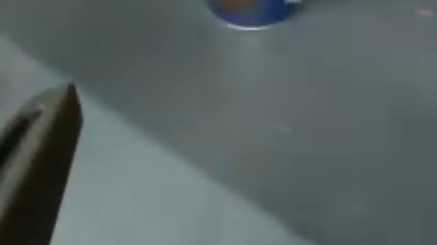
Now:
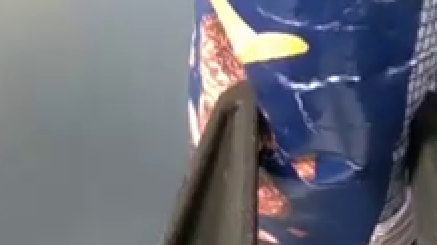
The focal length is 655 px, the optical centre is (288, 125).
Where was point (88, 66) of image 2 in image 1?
out of view
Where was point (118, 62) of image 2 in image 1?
out of view
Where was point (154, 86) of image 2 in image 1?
out of view
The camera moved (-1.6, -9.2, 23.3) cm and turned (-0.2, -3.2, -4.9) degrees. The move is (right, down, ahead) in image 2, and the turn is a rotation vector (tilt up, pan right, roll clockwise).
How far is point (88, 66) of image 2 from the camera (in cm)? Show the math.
Same point in image 1: out of view, so can't triangulate
Depth by eye ≈ 22.3 cm
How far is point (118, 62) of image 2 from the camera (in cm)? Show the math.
Same point in image 1: out of view, so can't triangulate
Depth by eye ≈ 22.3 cm
